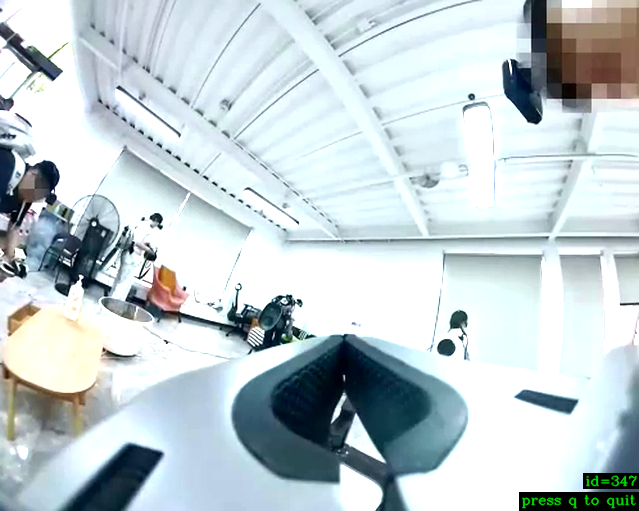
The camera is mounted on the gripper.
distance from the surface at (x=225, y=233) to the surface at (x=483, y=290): 5.11 metres
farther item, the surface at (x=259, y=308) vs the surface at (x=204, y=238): the surface at (x=259, y=308)
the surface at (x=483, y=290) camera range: 2.22 metres
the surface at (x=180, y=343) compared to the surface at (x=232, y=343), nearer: the surface at (x=180, y=343)
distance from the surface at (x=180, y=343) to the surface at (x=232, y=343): 1.09 metres
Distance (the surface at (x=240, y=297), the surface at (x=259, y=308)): 0.60 metres
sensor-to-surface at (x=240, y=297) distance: 4.49 metres
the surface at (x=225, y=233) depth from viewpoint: 4.33 metres
